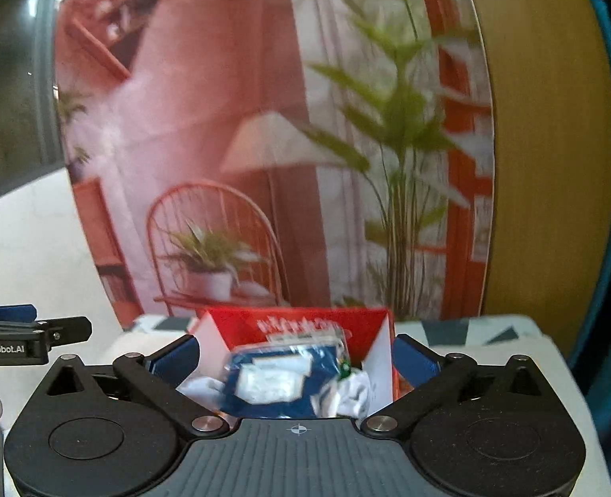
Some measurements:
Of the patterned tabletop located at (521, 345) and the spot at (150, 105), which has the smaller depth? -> the patterned tabletop located at (521, 345)
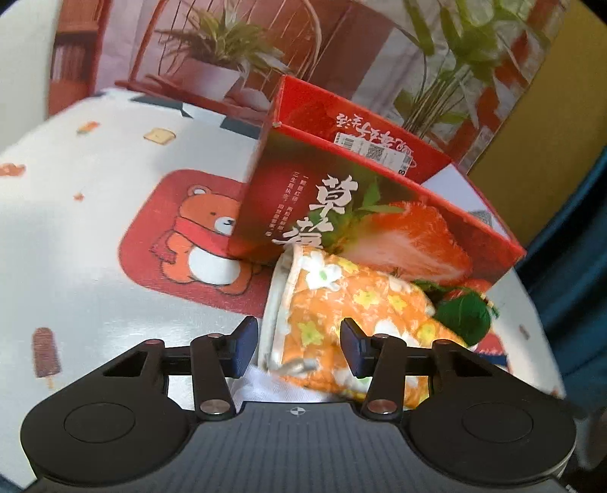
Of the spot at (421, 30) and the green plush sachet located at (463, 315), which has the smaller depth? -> the green plush sachet located at (463, 315)
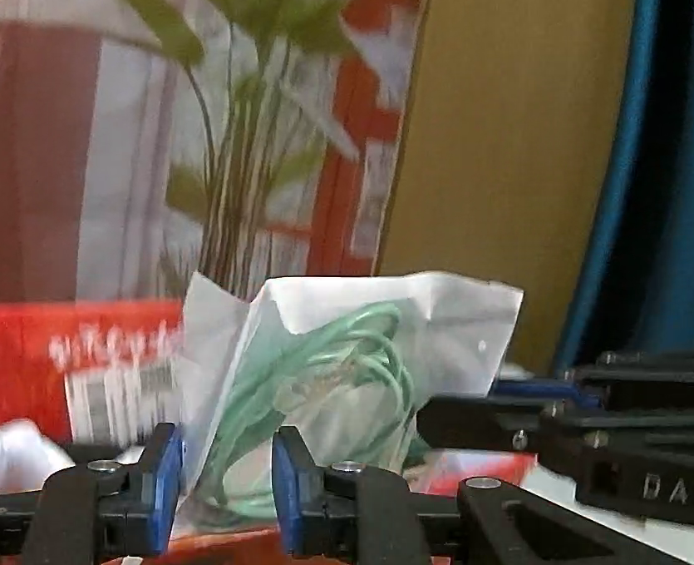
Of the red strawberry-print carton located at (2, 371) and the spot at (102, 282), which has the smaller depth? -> the red strawberry-print carton located at (2, 371)
